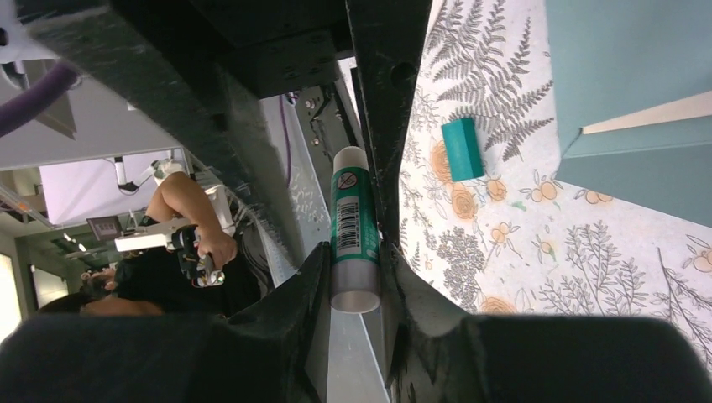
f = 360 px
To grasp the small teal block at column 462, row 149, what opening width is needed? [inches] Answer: Maybe 1.1 in.
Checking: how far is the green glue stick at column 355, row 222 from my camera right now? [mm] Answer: Its depth is about 141 mm.
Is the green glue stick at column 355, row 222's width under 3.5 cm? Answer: yes
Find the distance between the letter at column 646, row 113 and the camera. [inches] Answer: Around 7.7 in.
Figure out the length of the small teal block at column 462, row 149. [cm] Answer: It's about 5.1 cm long.
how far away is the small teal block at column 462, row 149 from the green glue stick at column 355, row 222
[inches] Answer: The distance is about 7.3 in.
